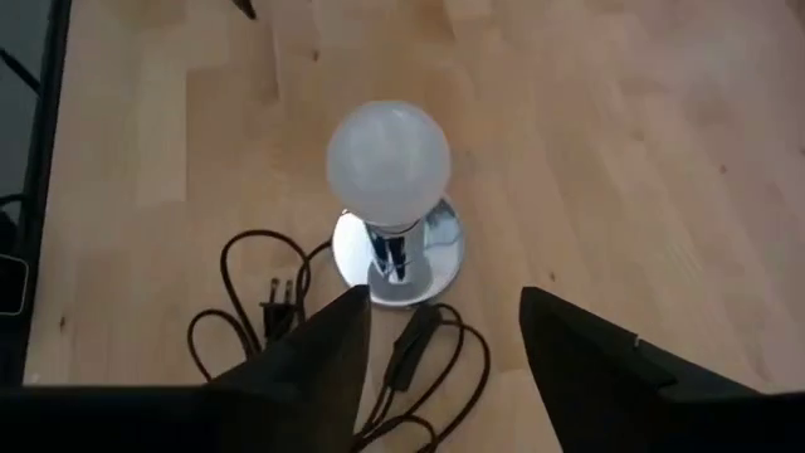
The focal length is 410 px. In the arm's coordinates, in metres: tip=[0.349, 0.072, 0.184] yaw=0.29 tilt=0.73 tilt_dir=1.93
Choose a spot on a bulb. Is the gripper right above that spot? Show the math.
Bulb: pixel (386, 150)
Going straight down, the gripper lands at: (436, 354)
Offset right in the picture ≈ -0.022 m
Offset up in the picture ≈ 0.073 m
Picture right, in the arm's axes = (cos(yaw), sin(yaw)) = (cos(0.29), sin(0.29)) = (0.958, 0.286)
Picture up, in the arm's axes = (-sin(yaw), cos(yaw)) = (-0.286, 0.958)
Move = offset right × picture right + offset up × picture up = -0.022 × (0.958, 0.286) + 0.073 × (-0.286, 0.958) = (-0.042, 0.064) m
New position = tip + move = (0.349, 0.072) + (-0.042, 0.064) = (0.307, 0.136) m
Length of the move = √((-0.042)² + 0.064²) = 0.077 m
Lined up (within 0.02 m)? 0.077 ≥ 0.02, so no
